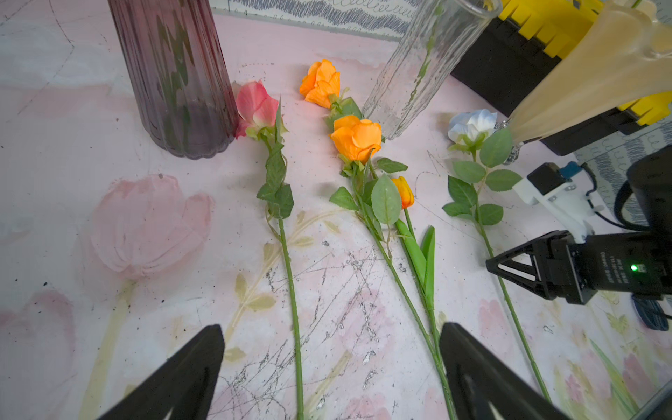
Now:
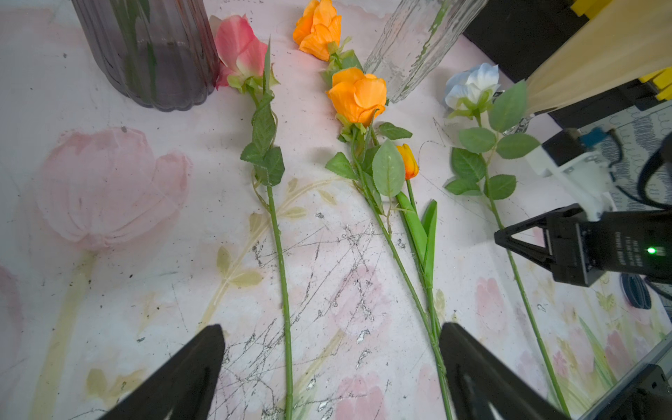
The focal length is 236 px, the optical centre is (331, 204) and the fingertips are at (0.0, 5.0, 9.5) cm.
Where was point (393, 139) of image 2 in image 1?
[390, 173]
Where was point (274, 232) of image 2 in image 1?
[285, 260]
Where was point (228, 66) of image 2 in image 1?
[246, 120]
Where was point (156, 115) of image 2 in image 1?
[187, 162]
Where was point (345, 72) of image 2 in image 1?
[345, 119]
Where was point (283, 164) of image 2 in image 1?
[292, 199]
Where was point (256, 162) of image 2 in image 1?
[269, 200]
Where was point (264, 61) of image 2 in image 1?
[276, 113]
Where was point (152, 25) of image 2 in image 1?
[188, 91]
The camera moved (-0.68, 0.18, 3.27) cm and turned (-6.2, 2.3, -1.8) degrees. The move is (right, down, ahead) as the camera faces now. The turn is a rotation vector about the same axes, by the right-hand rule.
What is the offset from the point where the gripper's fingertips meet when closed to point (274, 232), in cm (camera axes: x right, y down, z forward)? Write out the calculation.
Same point in image 1: (285, 260)
Lens distortion: small
Without the rotation = (285, 260) rotated by (6.2, -2.3, 1.8) degrees = (275, 232)
Parallax in x = 275 − 274 = 1 px, too small to triangulate
Estimated depth ≈ 24.4 cm
Right of the camera ≈ -5.9 cm
Down from the camera ≈ 2.7 cm
Offset = (right, down, depth) − fingertips = (-5.9, 2.7, 24.4) − (0.0, 5.0, 9.5) = (-5.9, -2.3, 14.9) cm
Between the fingers? no
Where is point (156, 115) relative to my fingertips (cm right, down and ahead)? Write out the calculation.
Same point in image 1: (187, 162)
Lens distortion: small, but non-square pixels can throw off triangulation
Estimated depth ≈ 23.9 cm
Right of the camera ≈ -17.7 cm
Down from the camera ≈ -8.5 cm
Offset = (right, down, depth) − fingertips = (-17.7, -8.5, 23.9) − (0.0, 5.0, 9.5) = (-17.7, -13.5, 14.4) cm
Between the fingers? no
